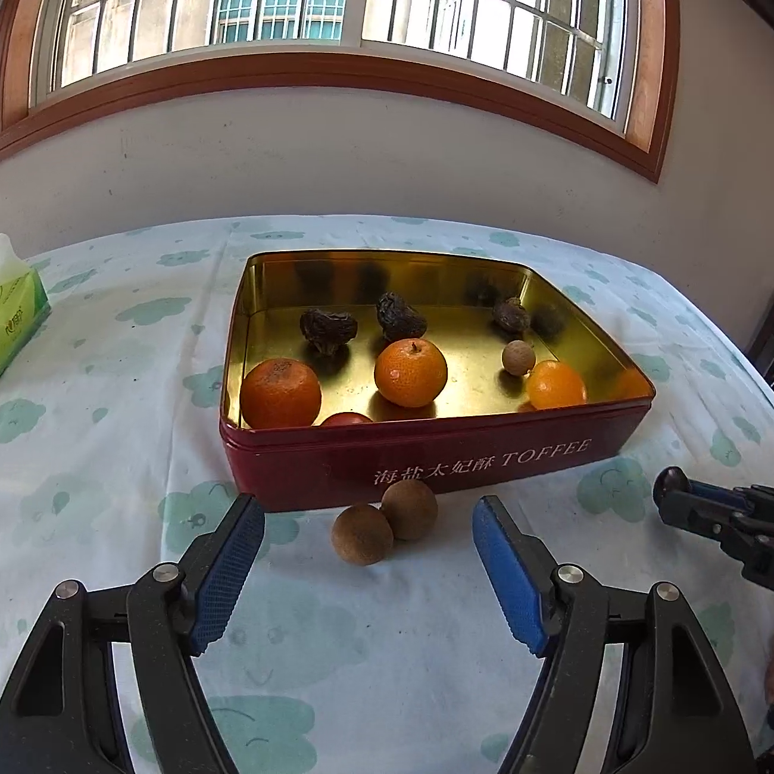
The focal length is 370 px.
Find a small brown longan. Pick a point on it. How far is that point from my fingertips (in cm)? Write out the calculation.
Where the fingertips would meet: pixel (367, 498), depth ≈ 13.1 cm
Small brown longan: pixel (360, 536), depth ≈ 13.2 cm
Forward = object depth - fingertip depth = 13.2 - 13.1 = 0.1 cm
Right of the fingertips ≈ -0.3 cm
Down from the fingertips ≈ 1.5 cm
Total distance = √(forward² + right² + down²) = √(0.1² + (-0.3)² + 1.5²) = 1.5 cm
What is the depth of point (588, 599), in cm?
6.1
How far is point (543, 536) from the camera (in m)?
0.155
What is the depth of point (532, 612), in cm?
6.5
